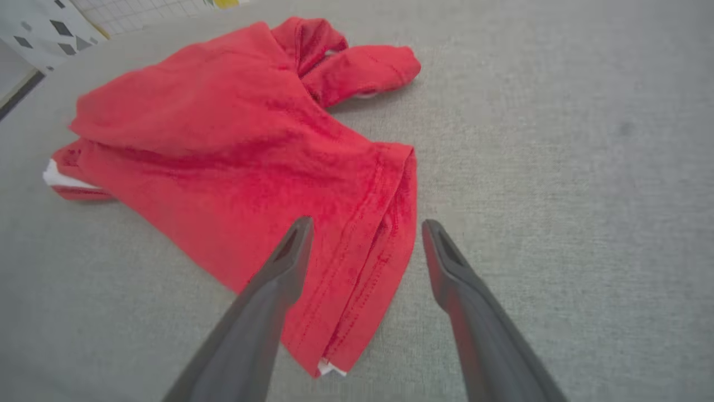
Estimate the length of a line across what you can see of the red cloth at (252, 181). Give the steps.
Actual span ≈ 17.6 cm
Opposite edges: (195, 261), (347, 48)
Span in pixels = √((347 - 195)² + (261 - 48)²) = 262 px
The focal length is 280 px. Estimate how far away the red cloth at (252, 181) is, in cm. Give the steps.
Depth = focal length × actual span / span in pixels = 280 × 17.6 / 262 = 18.8 cm
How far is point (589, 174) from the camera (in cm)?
15.2
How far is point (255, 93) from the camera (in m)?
0.17
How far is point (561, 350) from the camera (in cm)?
12.3
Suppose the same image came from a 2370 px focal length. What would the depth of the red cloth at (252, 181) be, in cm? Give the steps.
Depth = focal length × actual span / span in pixels = 2370 × 17.6 / 262 = 159.2 cm
